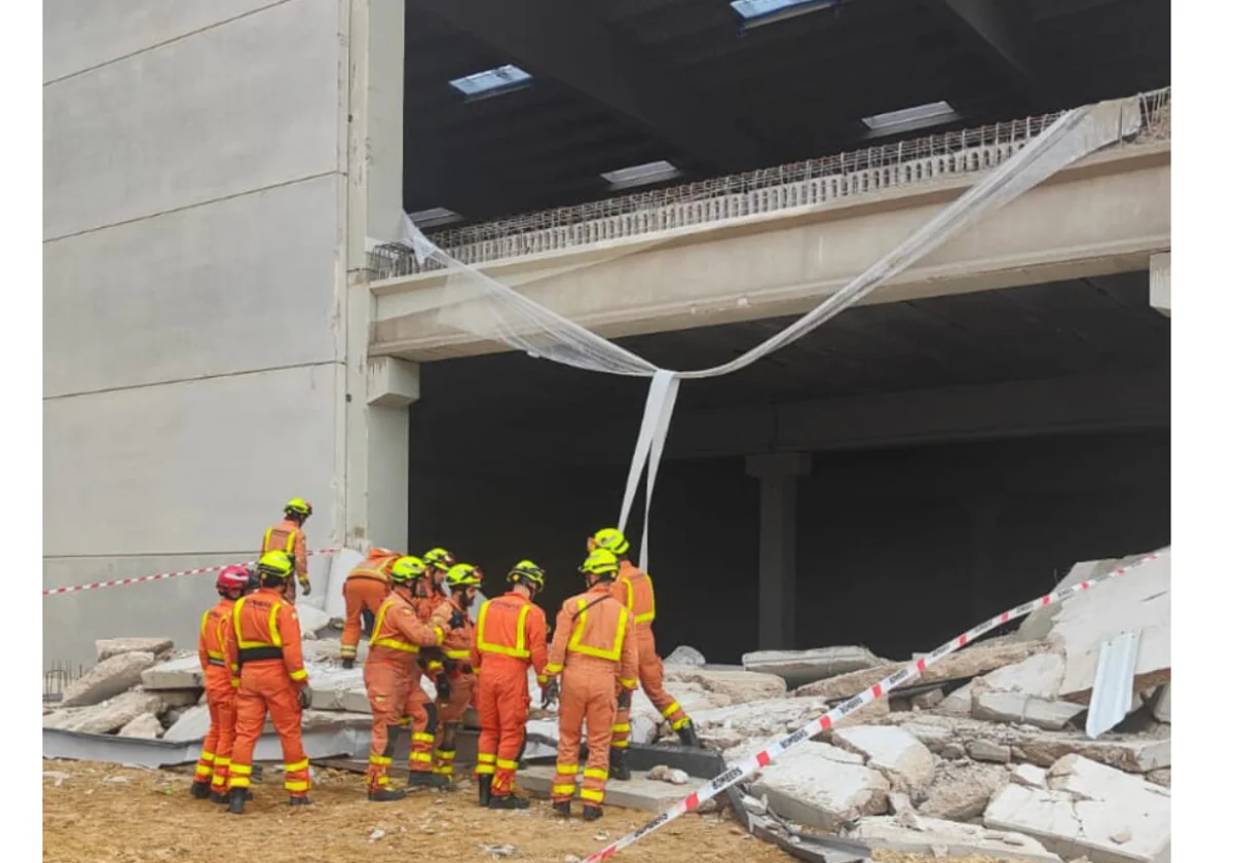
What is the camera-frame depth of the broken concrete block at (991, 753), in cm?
799.2
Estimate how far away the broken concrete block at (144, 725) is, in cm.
1021.1
